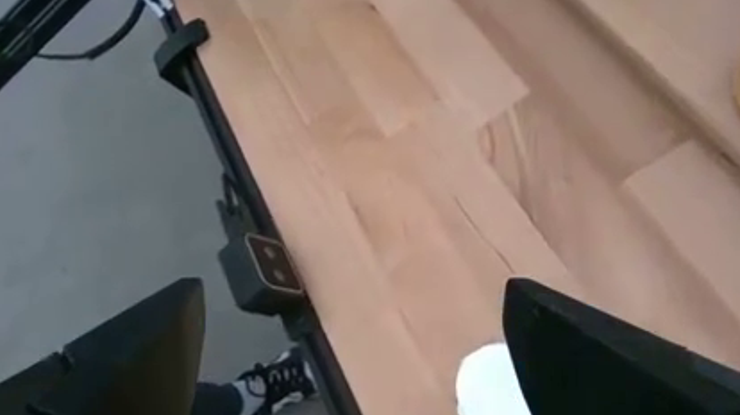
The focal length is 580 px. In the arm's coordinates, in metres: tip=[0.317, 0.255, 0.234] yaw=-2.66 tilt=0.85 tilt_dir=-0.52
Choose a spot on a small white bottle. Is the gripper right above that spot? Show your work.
Small white bottle: at (496, 390)
Going straight down, the gripper lands at: (572, 367)
Offset right in the image ≈ -0.020 m
Offset up in the image ≈ -0.012 m
Image right, in the arm's axes = (cos(yaw), sin(yaw)) = (cos(-2.66), sin(-2.66)) = (-0.886, -0.463)
Image up, in the arm's axes = (-sin(yaw), cos(yaw)) = (0.463, -0.886)
Move = offset right × image right + offset up × image up = -0.020 × (-0.886, -0.463) + (-0.012) × (0.463, -0.886) = (0.012, 0.020) m
Goal = tip + move = (0.317, 0.255) + (0.012, 0.020) = (0.329, 0.275) m
Length of the move = √(0.012² + 0.020²) = 0.023 m
Lined up (within 0.02 m)? 0.023 ≥ 0.02, so no
